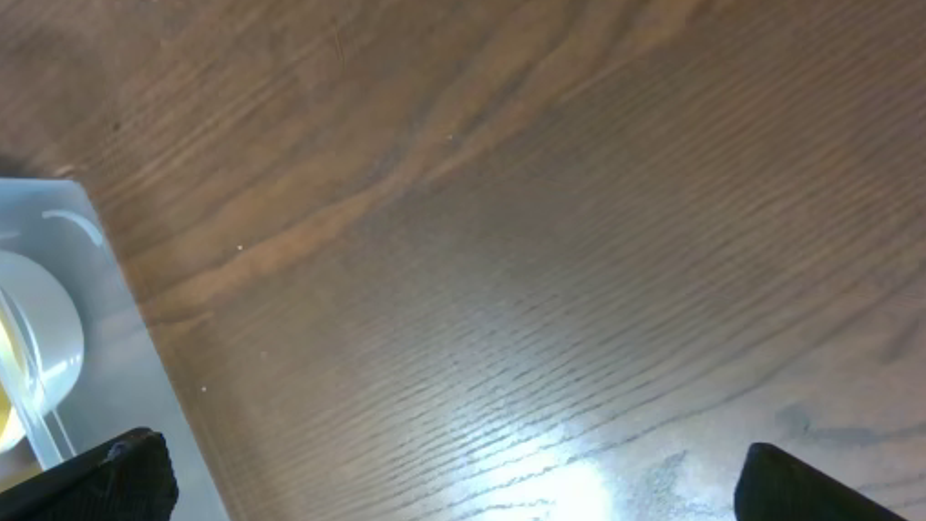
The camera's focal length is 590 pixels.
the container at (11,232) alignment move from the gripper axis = left 0.20 metres; down 0.03 metres
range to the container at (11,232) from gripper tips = 0.27 metres
